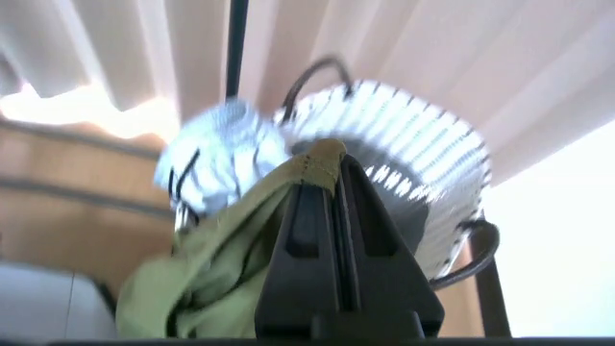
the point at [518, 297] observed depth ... 82.3 cm
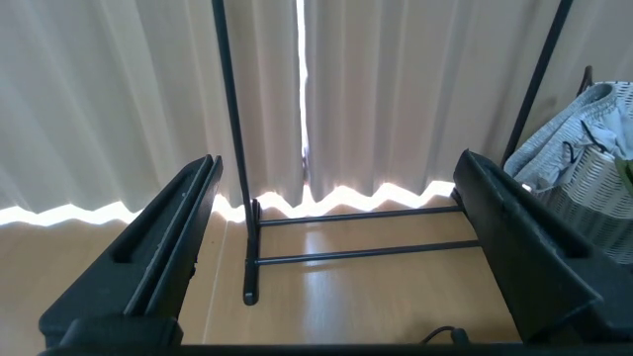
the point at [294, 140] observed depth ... 101.4 cm
